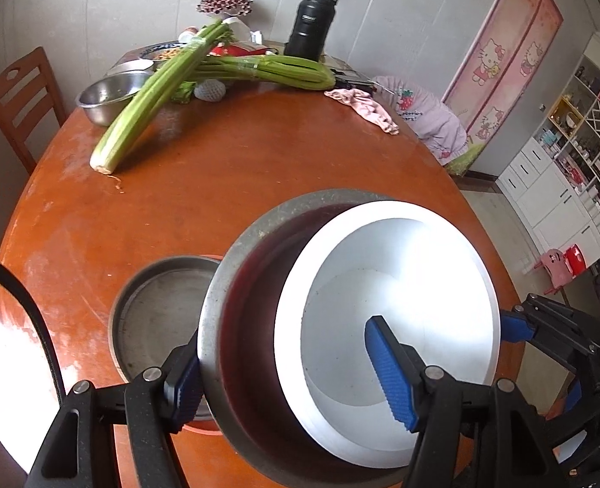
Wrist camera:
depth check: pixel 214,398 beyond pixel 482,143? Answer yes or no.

no

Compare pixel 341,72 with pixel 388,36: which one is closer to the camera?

pixel 341,72

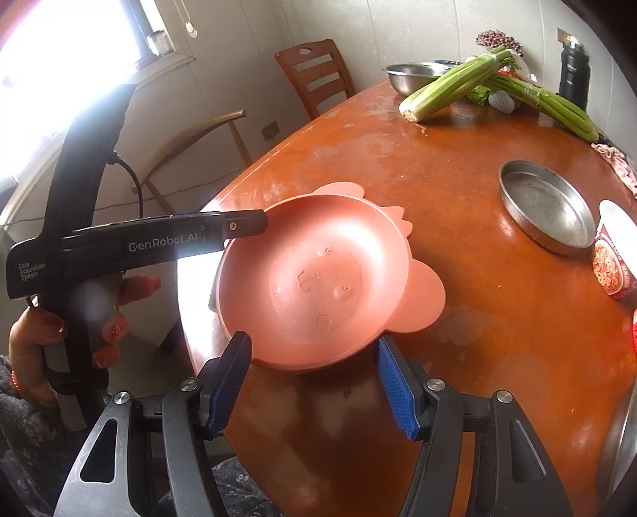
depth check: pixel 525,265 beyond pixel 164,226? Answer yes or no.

yes

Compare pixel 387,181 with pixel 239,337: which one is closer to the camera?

pixel 239,337

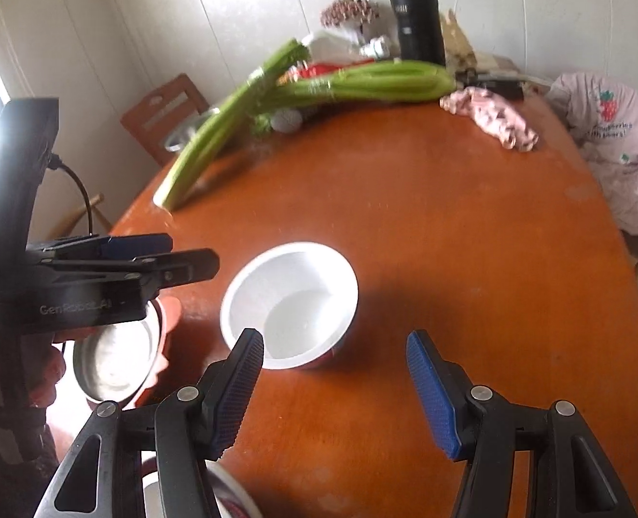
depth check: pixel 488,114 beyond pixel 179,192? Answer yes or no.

no

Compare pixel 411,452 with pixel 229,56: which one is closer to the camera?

pixel 411,452

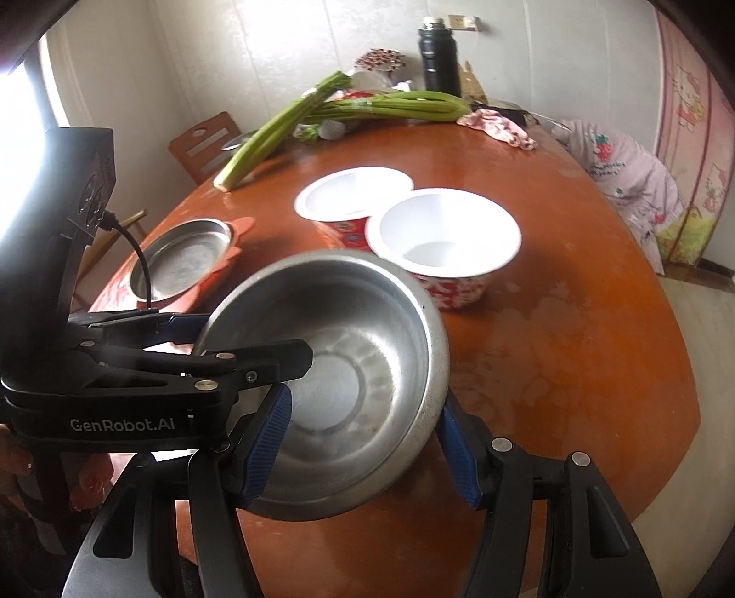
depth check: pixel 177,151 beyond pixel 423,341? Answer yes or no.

yes

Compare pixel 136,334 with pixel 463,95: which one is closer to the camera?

pixel 136,334

